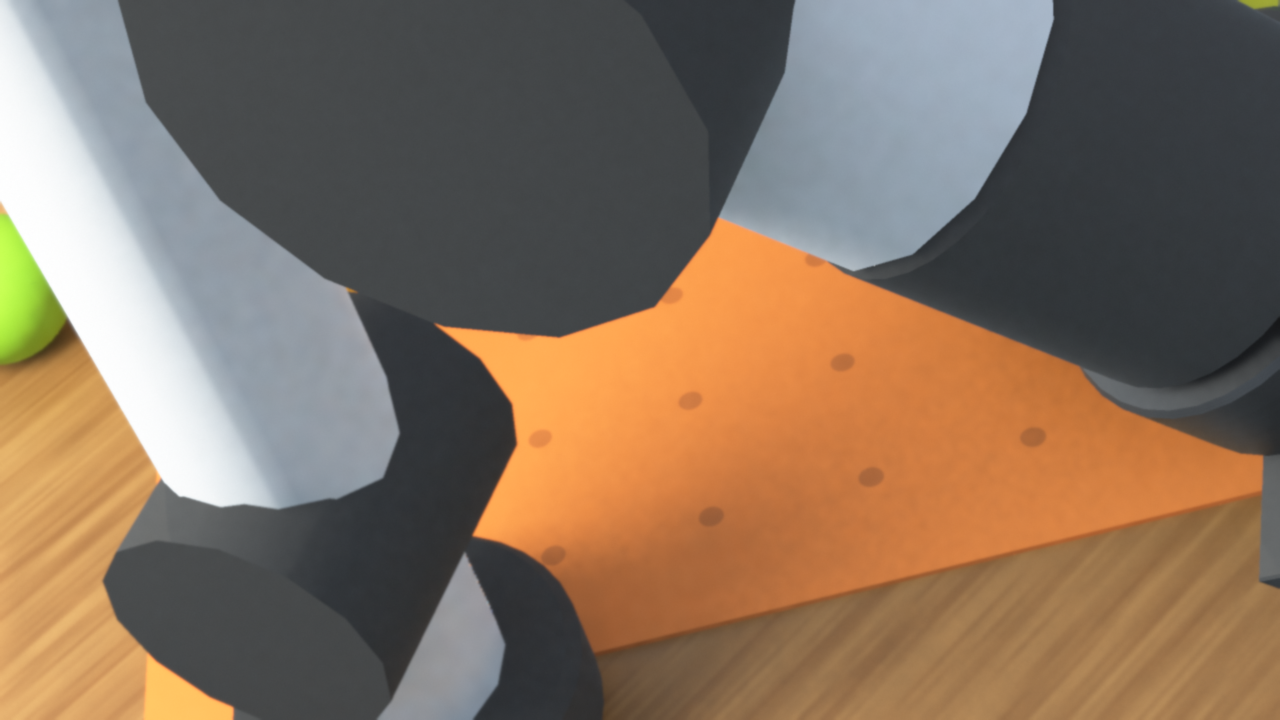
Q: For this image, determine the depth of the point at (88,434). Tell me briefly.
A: Roughly 34.2 inches.
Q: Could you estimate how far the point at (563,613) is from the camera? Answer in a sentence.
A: It's about 27.8 inches away.
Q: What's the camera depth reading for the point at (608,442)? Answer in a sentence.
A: The point at (608,442) sits about 31.4 inches away.
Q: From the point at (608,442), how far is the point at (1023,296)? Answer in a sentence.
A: It comes to 17.5 inches.
